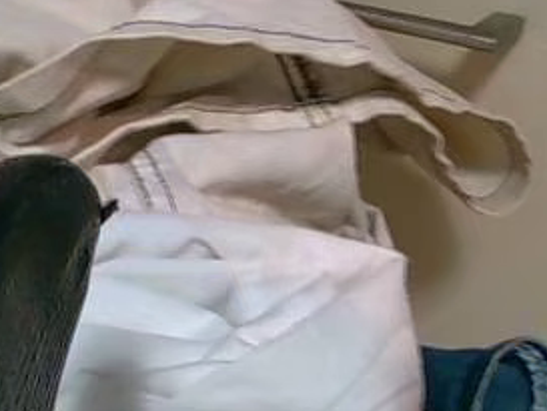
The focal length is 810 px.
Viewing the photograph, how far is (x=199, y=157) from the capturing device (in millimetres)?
252

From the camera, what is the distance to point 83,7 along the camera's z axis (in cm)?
25.2

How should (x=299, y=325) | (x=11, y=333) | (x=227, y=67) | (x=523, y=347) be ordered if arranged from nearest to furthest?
(x=11, y=333)
(x=299, y=325)
(x=523, y=347)
(x=227, y=67)

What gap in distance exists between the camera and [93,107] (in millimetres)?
250

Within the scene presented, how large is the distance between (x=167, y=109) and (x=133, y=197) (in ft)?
0.122

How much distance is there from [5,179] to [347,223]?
205 mm

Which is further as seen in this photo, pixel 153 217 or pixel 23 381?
pixel 153 217

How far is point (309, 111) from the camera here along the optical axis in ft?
0.902

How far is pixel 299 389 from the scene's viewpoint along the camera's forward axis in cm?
19.2

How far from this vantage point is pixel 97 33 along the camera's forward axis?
24.8cm

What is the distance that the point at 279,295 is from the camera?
21.2 centimetres

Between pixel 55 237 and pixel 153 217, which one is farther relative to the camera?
pixel 153 217

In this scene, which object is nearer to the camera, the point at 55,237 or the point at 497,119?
the point at 55,237

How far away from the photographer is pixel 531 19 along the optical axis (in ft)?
1.107

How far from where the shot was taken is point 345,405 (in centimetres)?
19.5

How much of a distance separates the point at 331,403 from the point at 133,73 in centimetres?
11.9

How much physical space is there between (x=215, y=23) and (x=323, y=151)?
5.4cm

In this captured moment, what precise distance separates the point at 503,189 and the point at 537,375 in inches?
3.88

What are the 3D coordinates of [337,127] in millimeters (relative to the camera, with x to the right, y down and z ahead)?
(21, -26, 268)

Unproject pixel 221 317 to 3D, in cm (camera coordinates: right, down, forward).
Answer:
(-1.3, 2.8, 20.7)

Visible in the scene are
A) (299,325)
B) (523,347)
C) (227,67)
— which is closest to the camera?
(299,325)

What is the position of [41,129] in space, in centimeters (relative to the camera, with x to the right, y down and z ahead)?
(-6.9, -2.3, 24.1)
